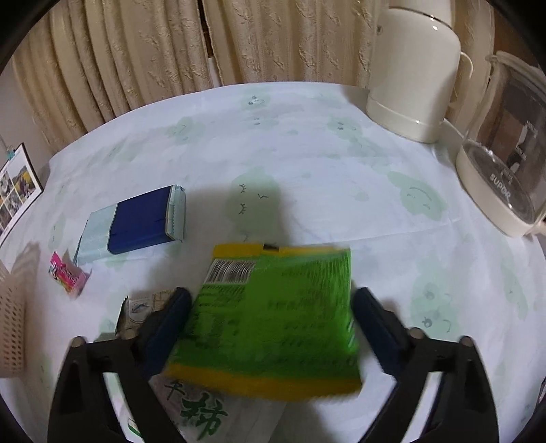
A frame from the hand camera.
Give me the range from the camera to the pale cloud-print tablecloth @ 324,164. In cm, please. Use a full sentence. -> Measured from the camera, the pale cloud-print tablecloth @ 324,164 is 18.7 cm away.
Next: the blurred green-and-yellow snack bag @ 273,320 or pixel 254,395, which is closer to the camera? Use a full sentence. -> Of the blurred green-and-yellow snack bag @ 273,320 and pixel 254,395, nearest the camera position is pixel 254,395.
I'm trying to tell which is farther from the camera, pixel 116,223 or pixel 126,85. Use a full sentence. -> For pixel 116,223 versus pixel 126,85, the deeper object is pixel 126,85.
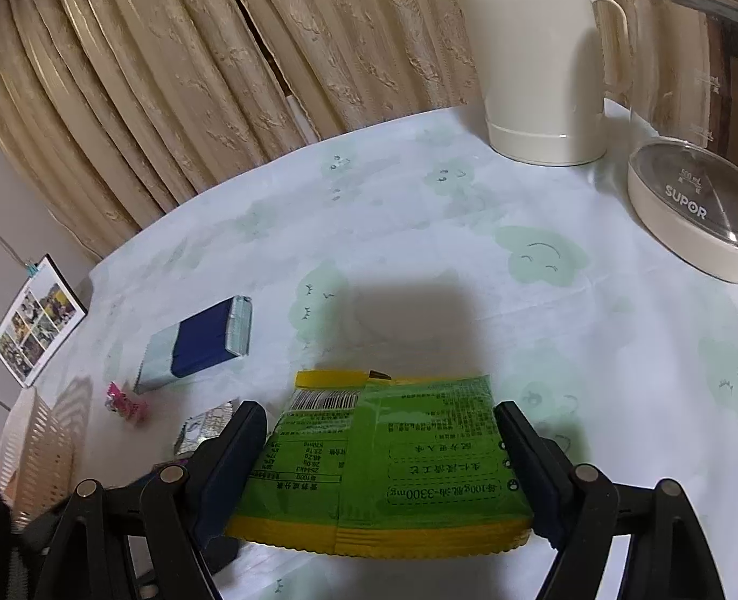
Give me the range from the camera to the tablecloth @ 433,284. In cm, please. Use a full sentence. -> Measured from the camera, the tablecloth @ 433,284 is 20.2 cm away.
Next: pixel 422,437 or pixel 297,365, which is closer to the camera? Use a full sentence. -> Of pixel 422,437 and pixel 297,365, nearest the camera position is pixel 422,437.
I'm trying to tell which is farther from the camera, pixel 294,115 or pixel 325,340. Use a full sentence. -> For pixel 294,115 versus pixel 325,340, the deeper object is pixel 294,115.
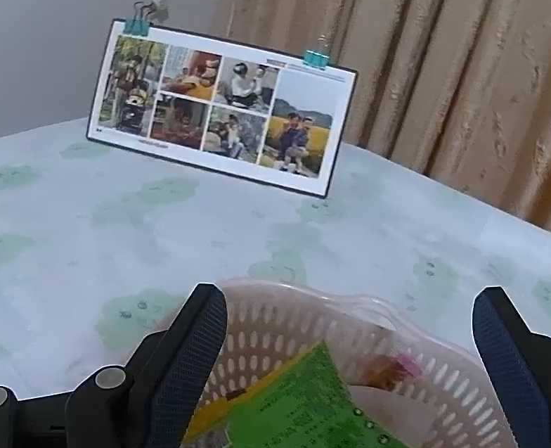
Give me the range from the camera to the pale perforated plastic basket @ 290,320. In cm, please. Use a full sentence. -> Measured from the camera, the pale perforated plastic basket @ 290,320 is 22.6 cm away.
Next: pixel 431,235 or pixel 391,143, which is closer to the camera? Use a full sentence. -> Of pixel 431,235 and pixel 391,143, nearest the camera position is pixel 431,235.
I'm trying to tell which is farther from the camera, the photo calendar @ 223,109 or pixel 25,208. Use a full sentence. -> For the photo calendar @ 223,109 versus pixel 25,208, the deeper object is the photo calendar @ 223,109.
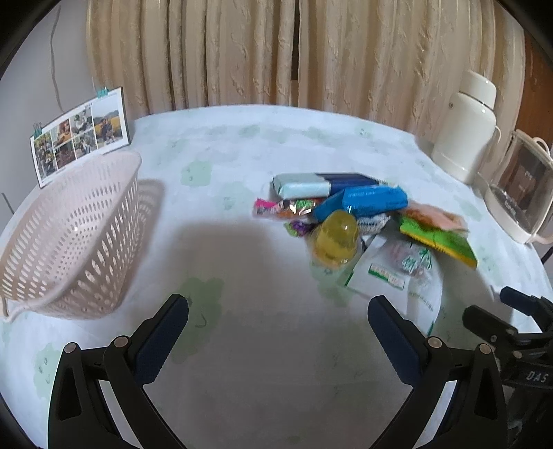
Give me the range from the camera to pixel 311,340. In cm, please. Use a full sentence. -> Measured from the camera, pixel 311,340 is 12.9 cm away.
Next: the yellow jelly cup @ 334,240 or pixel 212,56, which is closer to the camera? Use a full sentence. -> Of the yellow jelly cup @ 334,240 and pixel 212,56, nearest the camera position is the yellow jelly cup @ 334,240.
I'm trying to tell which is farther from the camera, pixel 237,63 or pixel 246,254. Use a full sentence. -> For pixel 237,63 versus pixel 246,254, the deeper object is pixel 237,63.
